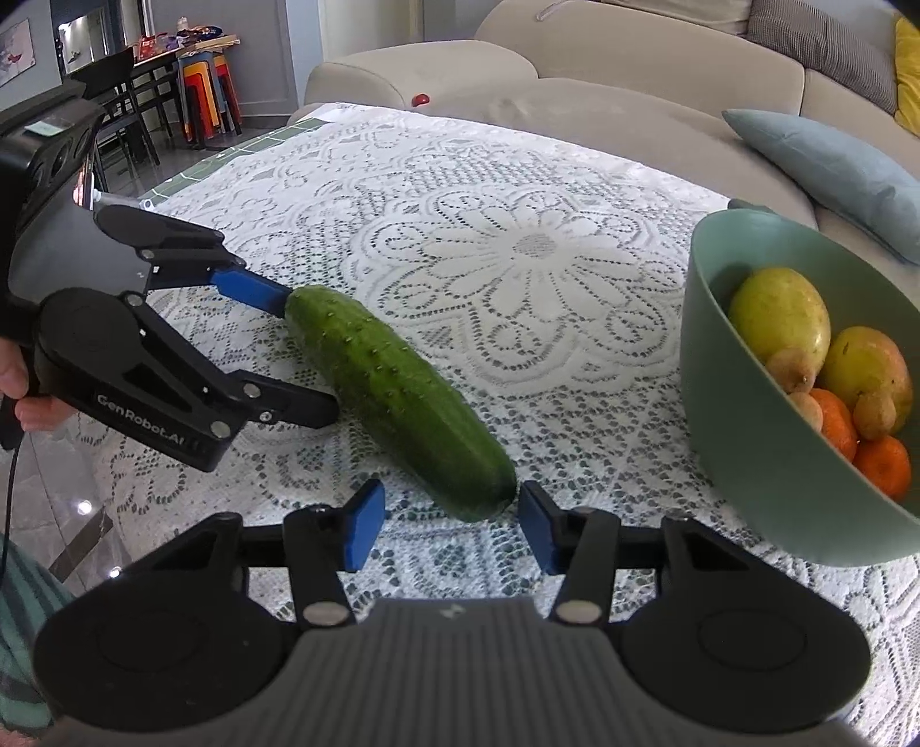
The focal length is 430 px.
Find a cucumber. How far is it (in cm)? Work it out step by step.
Location: (413, 413)
Opposite edges: (367, 430), (432, 367)
Apparent span = √((432 − 367)² + (430 − 367)²) = 91 px
True span ≈ 3.2 cm
Depth = focal length × true span ÷ apparent span = 430 × 3.2 ÷ 91 = 15.1 cm
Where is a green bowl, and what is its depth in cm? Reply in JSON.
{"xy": [765, 460], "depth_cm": 11.1}
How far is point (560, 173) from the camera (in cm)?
39.3
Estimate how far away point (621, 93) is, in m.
0.732
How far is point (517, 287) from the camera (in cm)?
25.7
